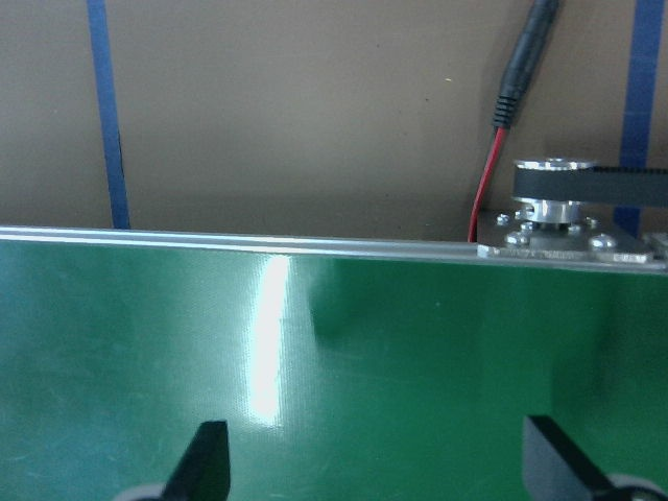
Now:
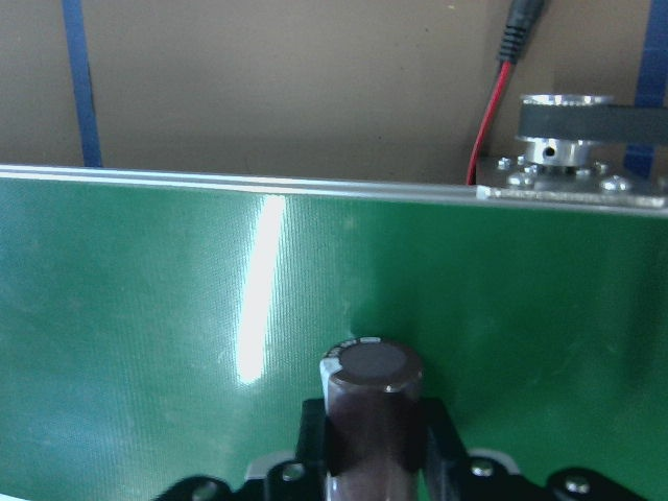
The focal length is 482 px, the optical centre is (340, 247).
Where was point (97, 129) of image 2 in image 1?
[125, 190]
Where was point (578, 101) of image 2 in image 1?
[566, 167]
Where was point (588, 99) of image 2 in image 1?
[574, 165]
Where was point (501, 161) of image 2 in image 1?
[499, 217]
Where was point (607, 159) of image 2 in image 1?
[598, 212]
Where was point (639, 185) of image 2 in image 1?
[624, 242]
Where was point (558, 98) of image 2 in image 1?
[548, 164]
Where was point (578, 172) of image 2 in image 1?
[570, 228]
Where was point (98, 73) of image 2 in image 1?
[128, 140]
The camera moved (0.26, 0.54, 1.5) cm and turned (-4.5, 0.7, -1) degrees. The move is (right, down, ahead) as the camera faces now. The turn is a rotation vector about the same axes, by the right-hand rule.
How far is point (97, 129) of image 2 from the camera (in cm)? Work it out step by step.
In image 1: (125, 190)
Lens distortion: small
Corrected for the turn = (125, 190) rotated by (4.5, -0.7, 1) degrees = (116, 147)
Disparity in x = 116 - 97 = 19 px
Pixels from centre = 116 - 340 = -224 px
Depth = (focal length * move right - pixels from centre * move ahead) / disparity = (482 * 0.26 - (-224) * 1.5) / 19 = (125.32 - (-336)) / 19 = 461.32 / 19 = 24.3 cm
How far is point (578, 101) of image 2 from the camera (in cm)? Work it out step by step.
In image 1: (566, 167)
Lens distortion: small
Corrected for the turn = (566, 167) rotated by (4.5, -0.7, 1) degrees = (564, 132)
Disparity in y = 132 - 101 = 31 px
Pixels from centre = 132 - 247 = -115 px
Depth = (focal length * move down - pixels from centre * move ahead) / disparity = (482 * 0.54 - (-115) * 1.5) / 31 = (260.28 - (-172.5)) / 31 = 432.78 / 31 = 14.0 cm
